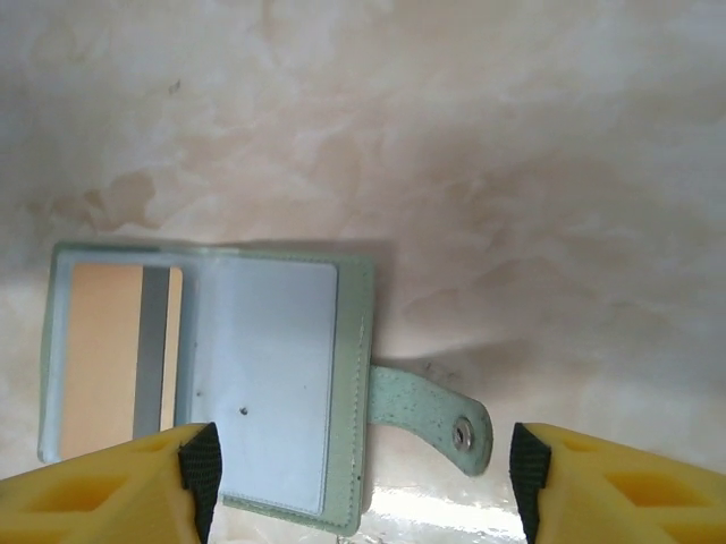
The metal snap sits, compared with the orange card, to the right in the photo.
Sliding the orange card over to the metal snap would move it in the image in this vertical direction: down.
